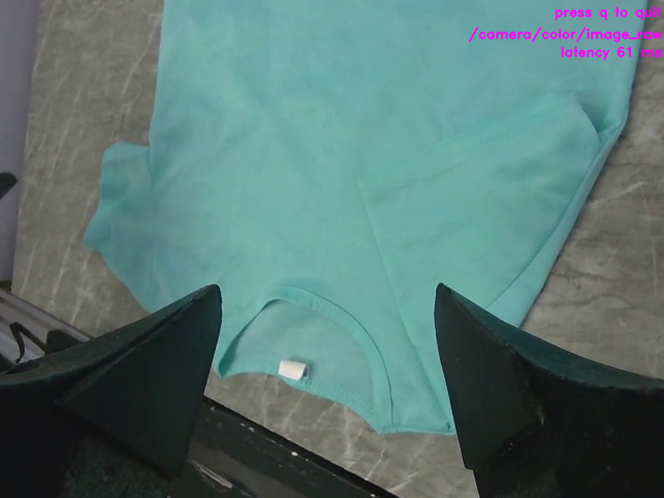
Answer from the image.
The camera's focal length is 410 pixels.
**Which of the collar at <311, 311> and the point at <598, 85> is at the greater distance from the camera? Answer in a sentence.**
The collar at <311, 311> is more distant.

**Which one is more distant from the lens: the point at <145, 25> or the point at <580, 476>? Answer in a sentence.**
My answer is the point at <145, 25>.

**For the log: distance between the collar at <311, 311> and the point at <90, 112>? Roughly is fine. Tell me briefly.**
Estimated: 42 centimetres.

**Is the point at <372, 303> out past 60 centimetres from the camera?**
no

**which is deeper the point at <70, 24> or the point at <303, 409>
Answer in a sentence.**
The point at <70, 24> is the farther one.

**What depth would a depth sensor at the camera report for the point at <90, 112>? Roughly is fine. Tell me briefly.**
53 centimetres, roughly.

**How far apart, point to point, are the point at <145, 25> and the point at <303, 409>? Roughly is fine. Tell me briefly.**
Best guess: 47 centimetres.

